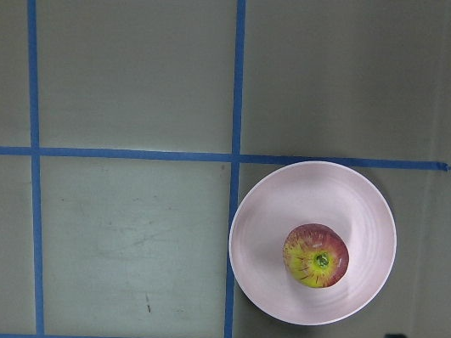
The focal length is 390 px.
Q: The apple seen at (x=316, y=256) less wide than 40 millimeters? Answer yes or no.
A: no
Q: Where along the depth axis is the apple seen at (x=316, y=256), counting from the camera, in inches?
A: approx. 16.5 inches
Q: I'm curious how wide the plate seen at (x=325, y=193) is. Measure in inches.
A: approx. 7.9 inches
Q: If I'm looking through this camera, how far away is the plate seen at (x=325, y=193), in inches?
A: approx. 18.9 inches
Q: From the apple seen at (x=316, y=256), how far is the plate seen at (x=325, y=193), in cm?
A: approx. 9.6 centimeters
